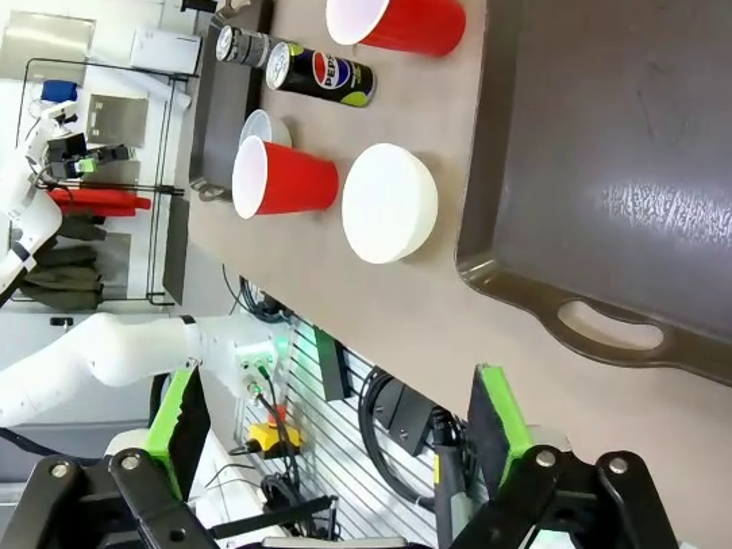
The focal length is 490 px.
Query: Measure the width of the can at column 299, row 70 from the image.
Result: roughly 0.047 m
Query: From this vantage point, how far off is the smooth white bowl at column 389, row 194?
Result: roughly 0.446 m
Query: How far does the camera sit from the can at column 299, row 70?
Result: roughly 0.481 m
